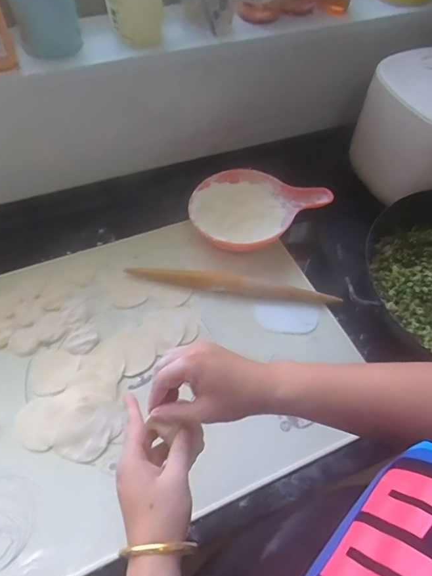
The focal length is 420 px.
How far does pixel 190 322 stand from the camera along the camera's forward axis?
62.3cm

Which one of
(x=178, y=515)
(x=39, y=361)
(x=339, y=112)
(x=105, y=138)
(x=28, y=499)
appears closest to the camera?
(x=178, y=515)

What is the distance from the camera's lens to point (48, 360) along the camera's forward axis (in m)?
0.582

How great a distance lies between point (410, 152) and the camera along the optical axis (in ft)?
2.267

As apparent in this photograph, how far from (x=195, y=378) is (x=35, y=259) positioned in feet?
2.051

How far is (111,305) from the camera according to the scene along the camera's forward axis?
644mm

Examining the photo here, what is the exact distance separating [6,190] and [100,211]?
176mm

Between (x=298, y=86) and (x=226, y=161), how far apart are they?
0.622ft

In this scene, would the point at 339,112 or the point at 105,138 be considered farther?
the point at 339,112

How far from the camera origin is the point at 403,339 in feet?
1.740

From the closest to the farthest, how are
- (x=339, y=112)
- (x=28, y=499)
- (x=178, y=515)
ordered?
1. (x=178, y=515)
2. (x=28, y=499)
3. (x=339, y=112)

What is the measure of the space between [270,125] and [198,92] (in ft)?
0.615

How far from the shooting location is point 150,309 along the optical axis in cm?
64.1

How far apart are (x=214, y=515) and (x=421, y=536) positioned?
0.333m

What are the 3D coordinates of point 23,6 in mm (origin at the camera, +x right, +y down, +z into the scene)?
(-254, -371, 568)

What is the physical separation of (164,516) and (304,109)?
0.767 meters

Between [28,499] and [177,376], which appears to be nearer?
[177,376]

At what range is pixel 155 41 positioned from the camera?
24.24 inches

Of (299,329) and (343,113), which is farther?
(343,113)

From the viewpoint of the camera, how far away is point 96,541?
0.462m

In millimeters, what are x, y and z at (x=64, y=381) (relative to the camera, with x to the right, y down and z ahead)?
(-204, 126, 561)

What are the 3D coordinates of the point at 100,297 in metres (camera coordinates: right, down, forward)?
(-0.179, 0.015, 0.651)

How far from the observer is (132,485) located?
0.322 meters
